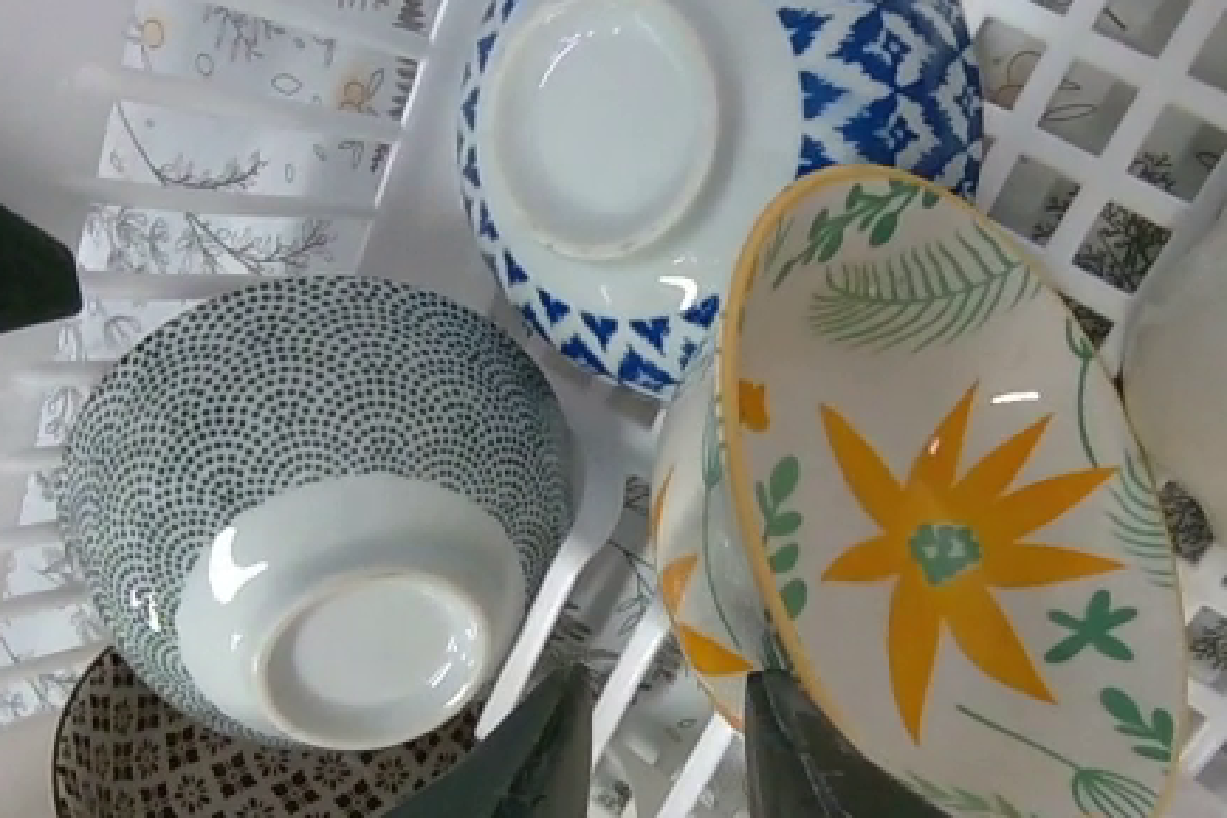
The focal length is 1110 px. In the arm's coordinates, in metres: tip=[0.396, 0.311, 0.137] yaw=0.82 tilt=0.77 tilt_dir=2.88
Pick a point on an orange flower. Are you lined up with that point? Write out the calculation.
Orange flower: pixel (949, 545)
Spot straight below the gripper: (717, 640)
Gap right in the image: about 0.024 m
Gap up in the image: about 0.006 m
Image right, in the arm's axes = (cos(yaw), sin(yaw)) = (cos(0.82), sin(0.82)) = (0.682, 0.731)
Image up, in the arm's axes = (-sin(yaw), cos(yaw)) = (-0.731, 0.682)
Move = gap right * image right + gap up * image up = 0.024 * (0.682, 0.731) + 0.006 * (-0.731, 0.682) = (0.012, 0.022) m
New position = tip + move = (0.396, 0.311) + (0.012, 0.022) = (0.408, 0.333) m
Length of the move = sqrt(0.012^2 + 0.022^2) = 0.025 m
Lined up (within 0.02 m)? 0.025 >= 0.02, so no
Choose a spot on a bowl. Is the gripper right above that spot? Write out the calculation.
Bowl: pixel (715, 32)
Spot straight below the gripper: (717, 640)
Gap right in the image: about -0.021 m
Gap up in the image: about 0.097 m
Image right, in the arm's axes = (cos(yaw), sin(yaw)) = (cos(0.82), sin(0.82)) = (0.682, 0.731)
Image up, in the arm's axes = (-sin(yaw), cos(yaw)) = (-0.731, 0.682)
Move = gap right * image right + gap up * image up = -0.021 * (0.682, 0.731) + 0.097 * (-0.731, 0.682) = (-0.085, 0.051) m
New position = tip + move = (0.396, 0.311) + (-0.085, 0.051) = (0.311, 0.362) m
Length of the move = sqrt((-0.085)^2 + 0.051^2) = 0.099 m
Lined up (within 0.02 m)? 0.099 >= 0.02, so no
